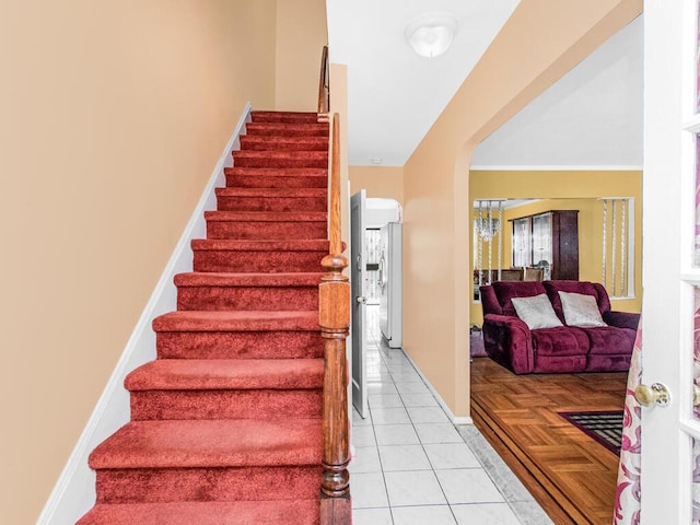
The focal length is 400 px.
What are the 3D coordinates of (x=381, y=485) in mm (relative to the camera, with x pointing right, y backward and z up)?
(187, -2422, -1335)

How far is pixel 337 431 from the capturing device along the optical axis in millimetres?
1291

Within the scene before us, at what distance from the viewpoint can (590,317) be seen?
4.89 meters

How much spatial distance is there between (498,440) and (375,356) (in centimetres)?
274

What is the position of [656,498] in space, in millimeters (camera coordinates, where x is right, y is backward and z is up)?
(695, -915, -534)

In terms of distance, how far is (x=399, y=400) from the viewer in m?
3.85

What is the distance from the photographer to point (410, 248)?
5355mm

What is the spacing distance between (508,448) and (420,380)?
66.7 inches

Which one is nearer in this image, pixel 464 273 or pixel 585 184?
pixel 464 273

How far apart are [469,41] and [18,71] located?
2.34 m

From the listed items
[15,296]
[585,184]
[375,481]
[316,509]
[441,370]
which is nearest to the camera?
[15,296]

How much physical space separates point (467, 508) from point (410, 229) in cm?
362

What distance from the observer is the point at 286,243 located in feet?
8.67

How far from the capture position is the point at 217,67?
3156 mm

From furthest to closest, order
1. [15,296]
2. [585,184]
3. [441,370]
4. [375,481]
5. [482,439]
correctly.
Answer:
1. [585,184]
2. [441,370]
3. [482,439]
4. [375,481]
5. [15,296]

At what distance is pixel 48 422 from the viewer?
130 centimetres

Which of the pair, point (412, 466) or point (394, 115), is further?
point (394, 115)

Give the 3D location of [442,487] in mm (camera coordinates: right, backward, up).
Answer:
(546, -2383, -1327)

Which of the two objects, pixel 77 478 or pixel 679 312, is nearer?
pixel 679 312

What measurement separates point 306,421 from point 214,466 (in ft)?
1.29

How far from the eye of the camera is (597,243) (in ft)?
20.2

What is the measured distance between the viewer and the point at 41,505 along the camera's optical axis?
4.12 feet

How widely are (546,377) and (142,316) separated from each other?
13.6 ft
